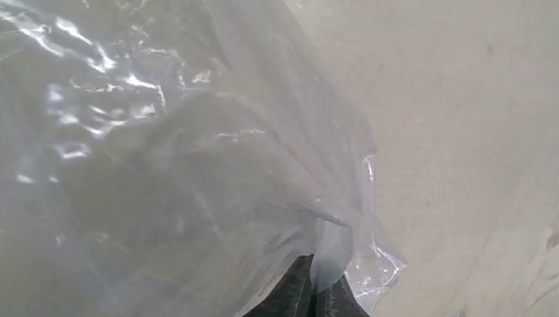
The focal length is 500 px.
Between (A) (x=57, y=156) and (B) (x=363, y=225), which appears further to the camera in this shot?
(B) (x=363, y=225)

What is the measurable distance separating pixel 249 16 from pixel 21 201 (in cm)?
9.5

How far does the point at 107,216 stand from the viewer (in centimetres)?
17.9

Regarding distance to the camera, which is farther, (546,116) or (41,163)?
(546,116)

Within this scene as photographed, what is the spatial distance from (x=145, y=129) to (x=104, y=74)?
0.02 meters

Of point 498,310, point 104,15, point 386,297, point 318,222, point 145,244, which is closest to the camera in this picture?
point 104,15

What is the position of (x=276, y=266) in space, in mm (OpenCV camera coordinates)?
(-1, 45, 208)

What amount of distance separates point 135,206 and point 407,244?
13.4cm

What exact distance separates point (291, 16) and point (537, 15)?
13.3 cm

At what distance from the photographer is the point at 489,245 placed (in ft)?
0.91

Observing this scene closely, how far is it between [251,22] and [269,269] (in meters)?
0.10

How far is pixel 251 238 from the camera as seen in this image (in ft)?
0.66

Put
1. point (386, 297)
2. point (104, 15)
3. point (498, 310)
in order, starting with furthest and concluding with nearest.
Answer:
point (498, 310)
point (386, 297)
point (104, 15)

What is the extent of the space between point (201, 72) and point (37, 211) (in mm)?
69

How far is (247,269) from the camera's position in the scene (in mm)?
203

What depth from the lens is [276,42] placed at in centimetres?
18.4

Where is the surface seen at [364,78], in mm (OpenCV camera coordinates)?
(35, -33, 204)

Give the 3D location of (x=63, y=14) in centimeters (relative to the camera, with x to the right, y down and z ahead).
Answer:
(-6.2, -4.1, 15.5)

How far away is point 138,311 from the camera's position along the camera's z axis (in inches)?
7.58

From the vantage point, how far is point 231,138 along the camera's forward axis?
0.610ft

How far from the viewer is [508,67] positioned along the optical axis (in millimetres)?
236

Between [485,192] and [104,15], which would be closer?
[104,15]

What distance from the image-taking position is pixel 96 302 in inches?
7.33
